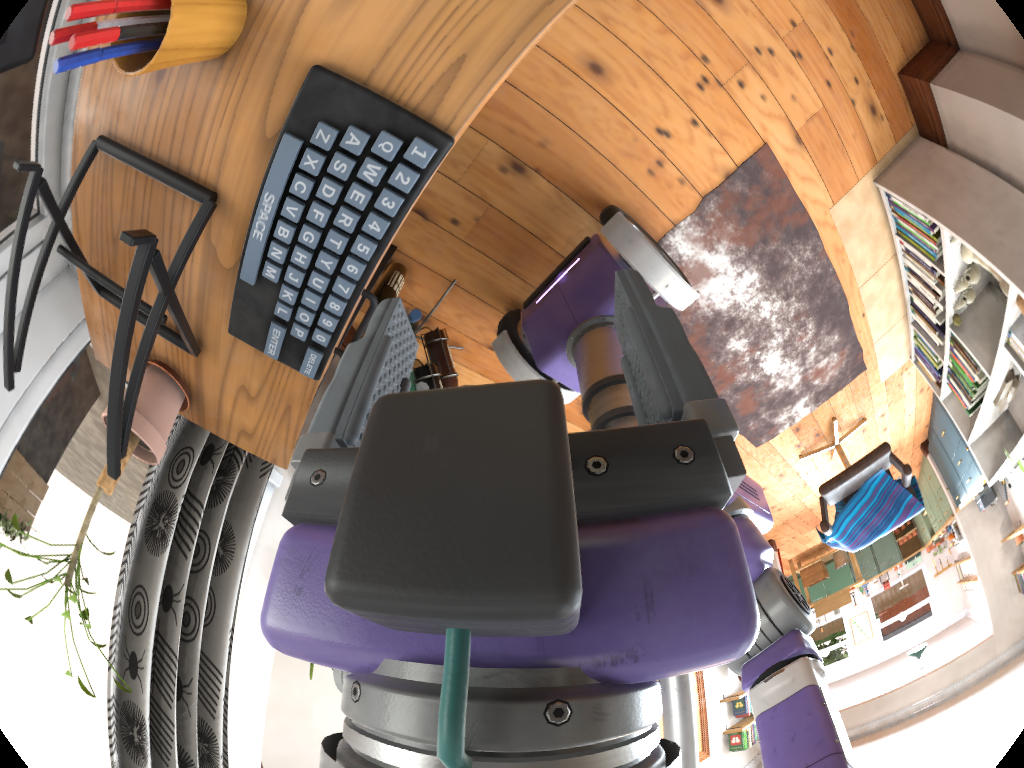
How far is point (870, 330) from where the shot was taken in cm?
126.0

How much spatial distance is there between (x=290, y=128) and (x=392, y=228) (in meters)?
0.120

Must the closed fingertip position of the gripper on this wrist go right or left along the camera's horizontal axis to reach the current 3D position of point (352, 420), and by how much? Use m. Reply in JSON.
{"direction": "left", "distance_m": 0.046}

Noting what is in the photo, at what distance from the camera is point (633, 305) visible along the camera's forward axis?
12.1 centimetres

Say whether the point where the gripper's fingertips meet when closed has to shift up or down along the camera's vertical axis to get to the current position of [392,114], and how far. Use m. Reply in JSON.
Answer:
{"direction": "up", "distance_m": 0.153}

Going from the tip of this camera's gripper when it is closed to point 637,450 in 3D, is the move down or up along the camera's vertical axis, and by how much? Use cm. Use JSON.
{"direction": "down", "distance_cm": 4.5}

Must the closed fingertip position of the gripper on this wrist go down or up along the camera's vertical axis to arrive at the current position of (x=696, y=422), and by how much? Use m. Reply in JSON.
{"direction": "down", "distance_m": 0.040}

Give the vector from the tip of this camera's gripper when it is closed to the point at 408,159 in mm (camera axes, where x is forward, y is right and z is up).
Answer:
(63, -71, 124)

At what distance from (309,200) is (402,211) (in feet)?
0.262

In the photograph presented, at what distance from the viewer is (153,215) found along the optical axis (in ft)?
0.756

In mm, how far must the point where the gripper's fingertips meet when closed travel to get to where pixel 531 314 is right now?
918

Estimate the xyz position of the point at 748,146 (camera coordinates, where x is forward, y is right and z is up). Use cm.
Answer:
(82.0, 73.0, 73.3)

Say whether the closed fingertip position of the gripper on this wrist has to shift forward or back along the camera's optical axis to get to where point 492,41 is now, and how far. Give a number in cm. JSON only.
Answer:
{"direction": "forward", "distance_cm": 1.9}

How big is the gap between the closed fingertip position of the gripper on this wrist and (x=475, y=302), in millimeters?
1157

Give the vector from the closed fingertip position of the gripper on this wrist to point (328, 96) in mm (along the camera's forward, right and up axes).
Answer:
(29, -128, 170)

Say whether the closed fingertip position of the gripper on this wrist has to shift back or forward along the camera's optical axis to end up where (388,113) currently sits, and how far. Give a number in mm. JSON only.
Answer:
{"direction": "forward", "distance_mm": 44}

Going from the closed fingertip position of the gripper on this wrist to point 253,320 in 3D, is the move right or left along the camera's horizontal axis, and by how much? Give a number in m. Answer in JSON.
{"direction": "left", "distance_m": 0.269}

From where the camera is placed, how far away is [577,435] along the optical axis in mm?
75

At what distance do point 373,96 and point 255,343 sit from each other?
28.6cm

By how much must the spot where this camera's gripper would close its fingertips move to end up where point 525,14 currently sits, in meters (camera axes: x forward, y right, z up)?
(0.004, 0.010, 0.212)
